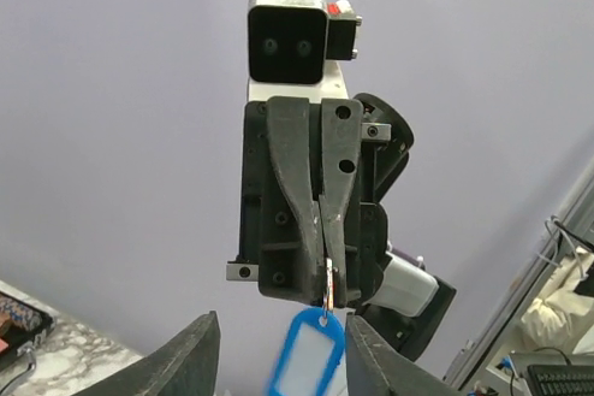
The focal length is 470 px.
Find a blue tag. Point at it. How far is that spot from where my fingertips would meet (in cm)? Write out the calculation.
Where the fingertips would meet: pixel (281, 327), depth ≈ 14.9 cm
Blue tag: pixel (313, 341), depth ≈ 16.2 cm
Forward = object depth − fingertip depth = 16.2 − 14.9 = 1.3 cm
Right of the fingertips ≈ 1.0 cm
Down from the fingertips ≈ 0.6 cm
Total distance = √(forward² + right² + down²) = √(1.3² + 1.0² + 0.6²) = 1.7 cm
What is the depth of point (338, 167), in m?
0.220
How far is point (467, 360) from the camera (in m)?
0.844
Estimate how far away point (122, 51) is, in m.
0.807
